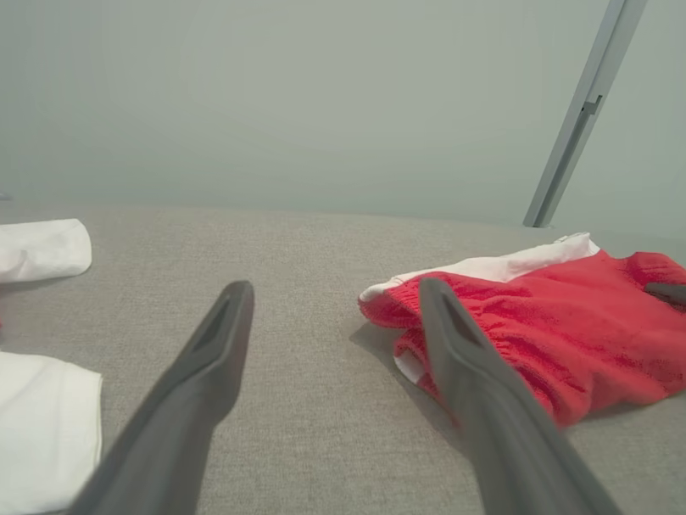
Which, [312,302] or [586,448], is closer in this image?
[586,448]

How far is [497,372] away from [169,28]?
0.66m

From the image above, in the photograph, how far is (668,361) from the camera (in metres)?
0.25

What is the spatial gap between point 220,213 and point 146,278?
0.14 m

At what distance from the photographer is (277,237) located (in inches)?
14.77

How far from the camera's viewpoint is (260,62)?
616 mm

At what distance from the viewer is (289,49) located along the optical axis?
24.13 inches

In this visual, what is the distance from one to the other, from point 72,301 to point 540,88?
2.451 feet

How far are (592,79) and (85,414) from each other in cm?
85.4

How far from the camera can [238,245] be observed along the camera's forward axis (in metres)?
0.35

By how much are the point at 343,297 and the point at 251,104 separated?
45.5 cm

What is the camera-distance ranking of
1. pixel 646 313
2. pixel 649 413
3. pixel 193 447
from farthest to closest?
pixel 646 313 > pixel 649 413 > pixel 193 447

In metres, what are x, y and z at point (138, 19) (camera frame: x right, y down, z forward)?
(-0.279, -0.325, 0.562)

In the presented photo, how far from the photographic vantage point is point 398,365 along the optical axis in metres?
0.25

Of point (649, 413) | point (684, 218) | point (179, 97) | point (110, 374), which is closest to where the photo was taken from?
point (110, 374)

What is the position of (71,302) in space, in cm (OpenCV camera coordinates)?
(-16.9, 2.8, 25.6)

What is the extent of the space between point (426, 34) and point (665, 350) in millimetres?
559

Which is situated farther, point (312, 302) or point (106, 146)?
point (106, 146)

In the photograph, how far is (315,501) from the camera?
17.5 centimetres

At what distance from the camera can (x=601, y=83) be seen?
722 millimetres

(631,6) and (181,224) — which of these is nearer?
(181,224)

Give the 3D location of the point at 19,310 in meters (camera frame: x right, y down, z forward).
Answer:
(-0.194, 0.032, 0.244)

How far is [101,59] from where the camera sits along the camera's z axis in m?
0.58
